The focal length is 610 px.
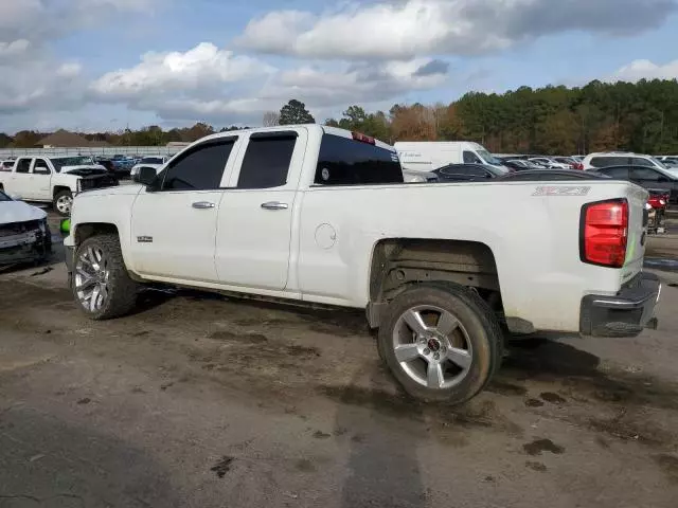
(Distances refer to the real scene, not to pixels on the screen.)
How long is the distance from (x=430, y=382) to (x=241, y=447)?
1370 mm

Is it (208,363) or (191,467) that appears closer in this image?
(191,467)

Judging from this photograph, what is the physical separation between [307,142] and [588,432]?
3049mm

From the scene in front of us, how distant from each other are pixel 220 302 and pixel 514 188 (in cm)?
431

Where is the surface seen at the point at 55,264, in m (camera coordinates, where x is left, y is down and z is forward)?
(4.78, 0.17, 10.33)

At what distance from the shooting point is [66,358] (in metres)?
5.23

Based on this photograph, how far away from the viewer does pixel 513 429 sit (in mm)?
3865

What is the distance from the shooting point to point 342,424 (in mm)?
3928

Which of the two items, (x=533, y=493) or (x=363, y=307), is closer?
(x=533, y=493)

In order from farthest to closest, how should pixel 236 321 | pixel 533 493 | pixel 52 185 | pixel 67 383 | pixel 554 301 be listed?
pixel 52 185 > pixel 236 321 > pixel 67 383 > pixel 554 301 > pixel 533 493

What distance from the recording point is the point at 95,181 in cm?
1902

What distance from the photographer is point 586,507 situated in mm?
3006

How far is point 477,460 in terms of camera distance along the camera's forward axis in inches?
136

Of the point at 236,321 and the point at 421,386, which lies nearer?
the point at 421,386

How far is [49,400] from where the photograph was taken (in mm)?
4309

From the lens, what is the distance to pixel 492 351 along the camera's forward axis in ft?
13.1

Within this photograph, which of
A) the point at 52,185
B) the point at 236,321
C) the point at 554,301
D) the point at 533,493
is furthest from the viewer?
the point at 52,185

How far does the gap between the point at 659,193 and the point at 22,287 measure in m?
13.0

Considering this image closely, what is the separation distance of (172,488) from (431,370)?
1.88 meters

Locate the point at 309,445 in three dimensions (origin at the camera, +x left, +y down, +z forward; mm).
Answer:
(174, 1141, 3652)

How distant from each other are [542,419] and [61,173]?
1883 centimetres

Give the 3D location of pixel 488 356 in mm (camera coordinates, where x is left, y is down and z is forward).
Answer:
(-975, 665, 3979)

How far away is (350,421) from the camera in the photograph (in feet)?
13.0
